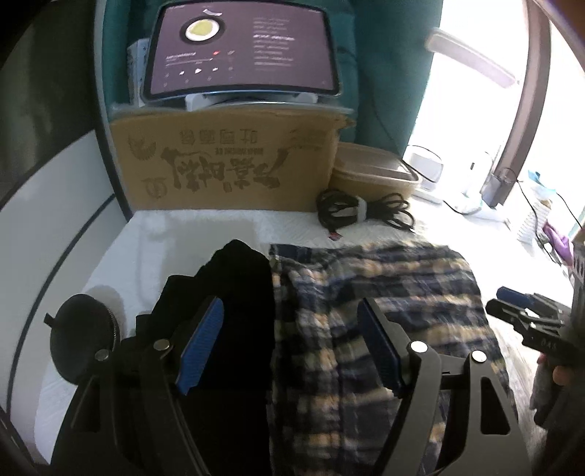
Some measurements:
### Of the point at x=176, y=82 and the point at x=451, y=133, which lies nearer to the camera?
point at x=176, y=82

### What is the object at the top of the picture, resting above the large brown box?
A flat screen or monitor

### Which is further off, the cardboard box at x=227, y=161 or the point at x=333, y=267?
cardboard box at x=227, y=161

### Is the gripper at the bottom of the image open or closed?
Open

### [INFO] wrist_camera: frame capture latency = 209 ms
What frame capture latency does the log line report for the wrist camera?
The log line reports a frame capture latency of 209 ms.

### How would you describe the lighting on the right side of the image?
The right side is very bright, with the area near the window appearing overexposed.

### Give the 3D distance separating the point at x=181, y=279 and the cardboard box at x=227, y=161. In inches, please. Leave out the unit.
5.3

